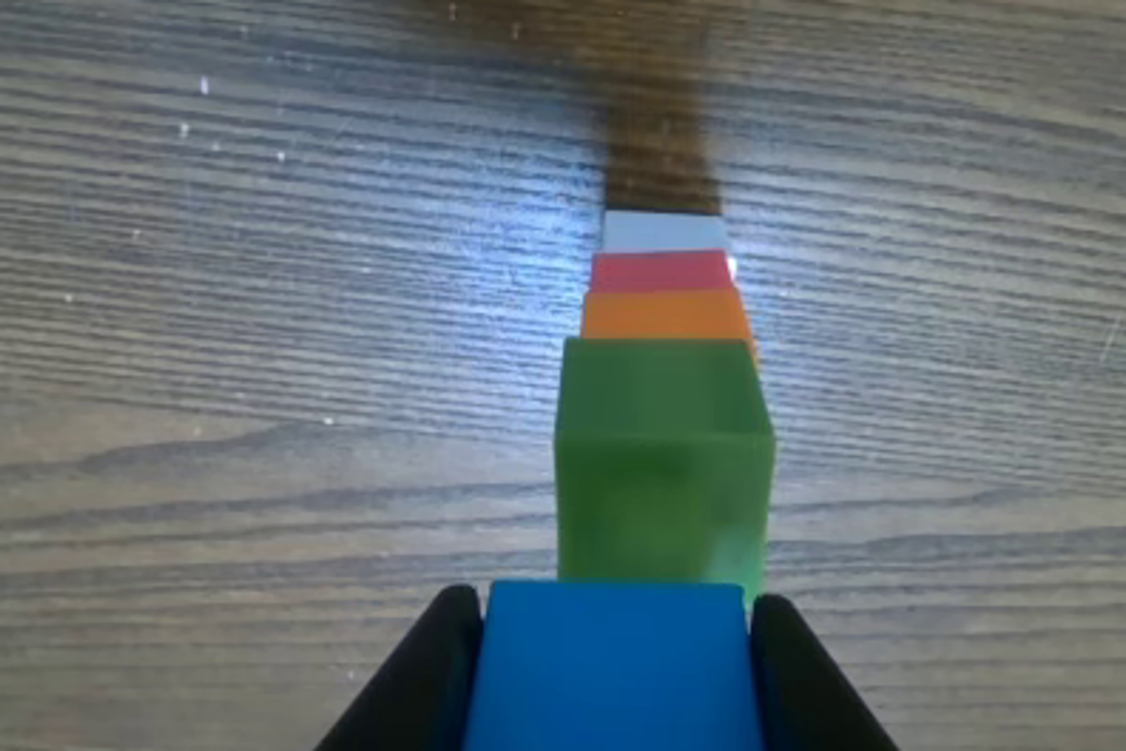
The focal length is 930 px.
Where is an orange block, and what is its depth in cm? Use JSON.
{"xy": [681, 311], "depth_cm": 14.1}
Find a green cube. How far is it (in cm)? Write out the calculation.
Pixel: (661, 448)
Edge pixels: (556, 453), (772, 473)
Size in pixels = √((772 − 556)² + (473 − 453)²) = 217 px
True size ≈ 2.6 cm
Distance = focal length × true size ÷ size in pixels = 930 × 2.6 ÷ 217 = 11.1 cm
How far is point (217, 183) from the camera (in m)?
0.201
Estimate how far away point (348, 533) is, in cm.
24.2
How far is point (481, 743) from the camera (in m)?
0.066
